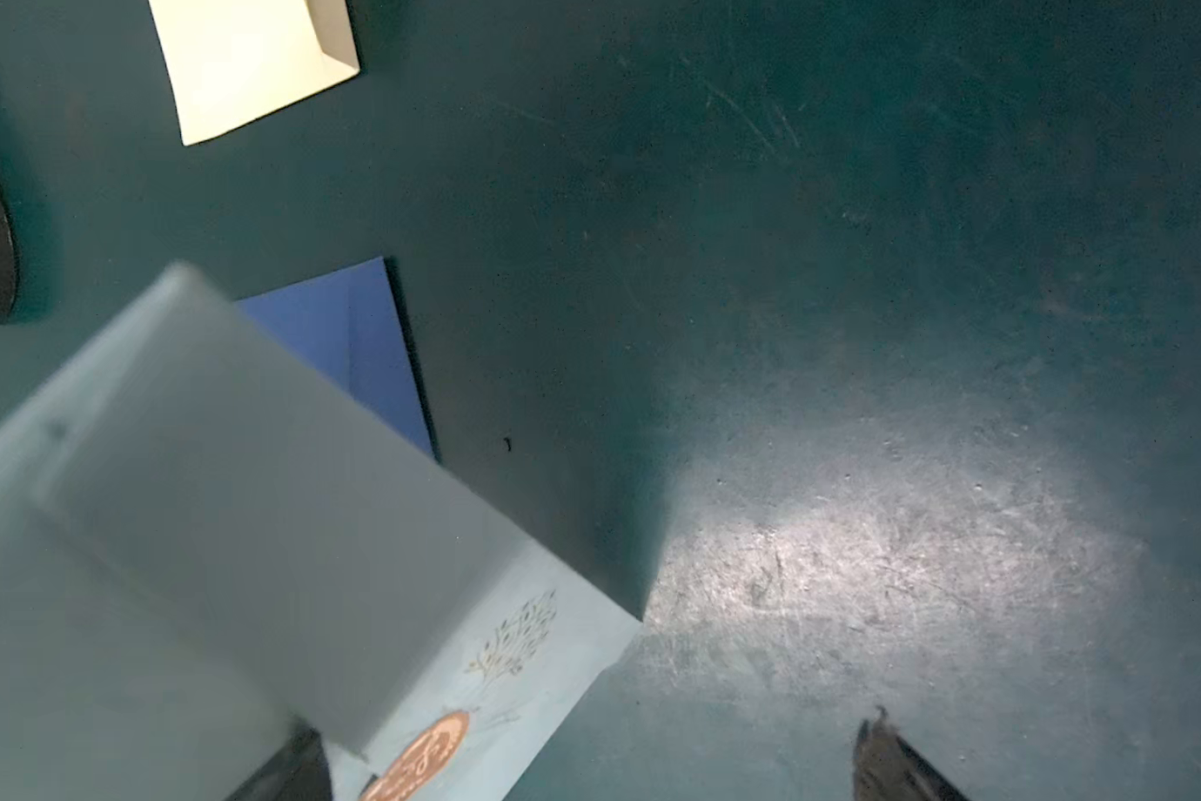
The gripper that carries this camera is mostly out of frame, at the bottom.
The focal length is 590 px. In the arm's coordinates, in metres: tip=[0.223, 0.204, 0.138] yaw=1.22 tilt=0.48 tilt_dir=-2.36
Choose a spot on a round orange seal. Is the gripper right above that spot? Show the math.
Round orange seal: pixel (413, 770)
Going straight down, the gripper lands at: (741, 496)
Offset right in the picture ≈ -0.049 m
Offset up in the picture ≈ -0.030 m
Picture right, in the arm's axes = (cos(yaw), sin(yaw)) = (cos(1.22), sin(1.22)) = (0.344, 0.939)
Picture up, in the arm's axes = (-sin(yaw), cos(yaw)) = (-0.939, 0.344)
Move = offset right × picture right + offset up × picture up = -0.049 × (0.344, 0.939) + (-0.030) × (-0.939, 0.344) = (0.011, -0.056) m
Goal = tip + move = (0.223, 0.204) + (0.011, -0.056) = (0.234, 0.148) m
Distance to move = √(0.011² + (-0.056)²) = 0.057 m
Lined up (within 0.02 m)? 0.057 ≥ 0.02, so no
